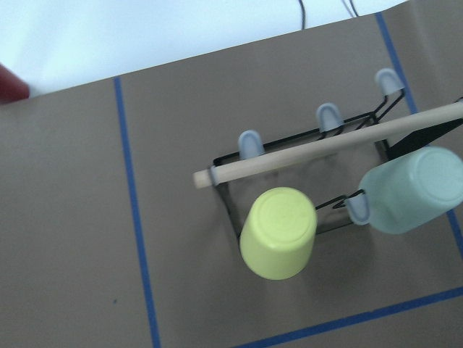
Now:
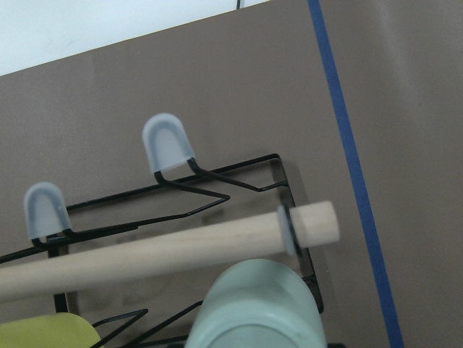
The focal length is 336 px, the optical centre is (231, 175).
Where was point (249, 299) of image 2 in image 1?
[434, 149]
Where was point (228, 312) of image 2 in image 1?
[428, 153]
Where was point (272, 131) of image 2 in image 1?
[361, 97]
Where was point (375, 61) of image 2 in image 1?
[420, 52]
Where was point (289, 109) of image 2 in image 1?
[370, 83]
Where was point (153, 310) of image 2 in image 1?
hidden
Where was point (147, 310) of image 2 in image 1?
hidden
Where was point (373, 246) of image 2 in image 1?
hidden
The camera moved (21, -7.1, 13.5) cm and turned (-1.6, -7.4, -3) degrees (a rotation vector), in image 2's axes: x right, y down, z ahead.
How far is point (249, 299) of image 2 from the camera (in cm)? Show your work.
Match in image 1: (434, 149)
Lens distortion: small
Without the rotation = (434, 149) rotated by (1.6, 7.4, 3) degrees = (501, 150)
Disparity in x = 501 - 249 = 252 px
Pixels from centre = 501 - 231 = 270 px
Depth = (focal length * move right - pixels from centre * move ahead) / disparity = (336 * 21 - 270 * 13.5) / 252 = (7056 - 3645) / 252 = 3411 / 252 = 13.5 cm
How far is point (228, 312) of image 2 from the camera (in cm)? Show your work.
Match in image 1: (428, 153)
Lens distortion: small
Without the rotation = (428, 153) rotated by (1.6, 7.4, 3) degrees = (493, 154)
Disparity in x = 493 - 228 = 265 px
Pixels from centre = 493 - 231 = 262 px
Depth = (focal length * move right - pixels from centre * move ahead) / disparity = (336 * 21 - 262 * 13.5) / 265 = (7056 - 3537) / 265 = 3519 / 265 = 13.3 cm
